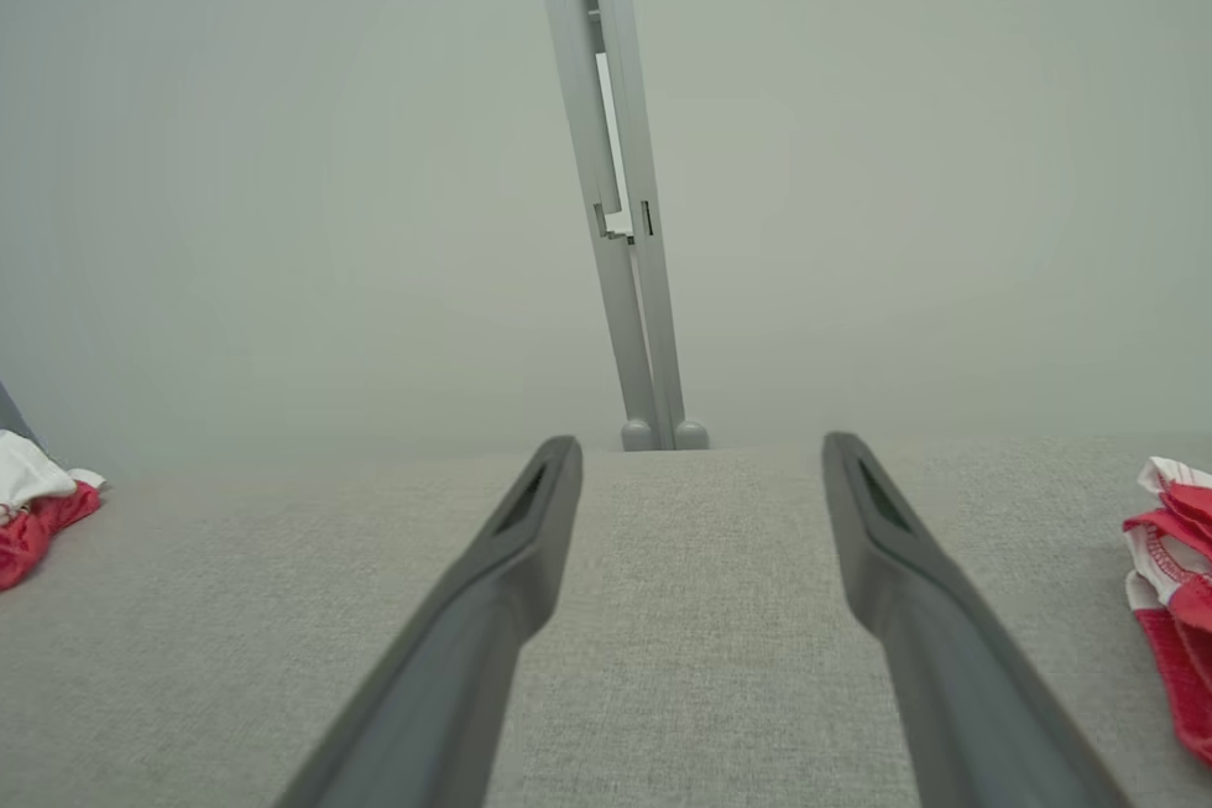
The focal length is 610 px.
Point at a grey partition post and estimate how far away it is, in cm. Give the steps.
Pixel: (628, 314)
Edges: (585, 211), (657, 198)
Apparent size = √((657 - 585)² + (211 - 198)²) = 73 px
True size ≈ 8.1 cm
Depth = focal length × true size / apparent size = 610 × 8.1 / 73 = 67.7 cm
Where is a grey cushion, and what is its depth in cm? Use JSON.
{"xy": [118, 694], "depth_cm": 28.2}
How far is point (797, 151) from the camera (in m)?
0.599
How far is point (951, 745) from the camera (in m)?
0.064
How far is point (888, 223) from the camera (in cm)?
61.7
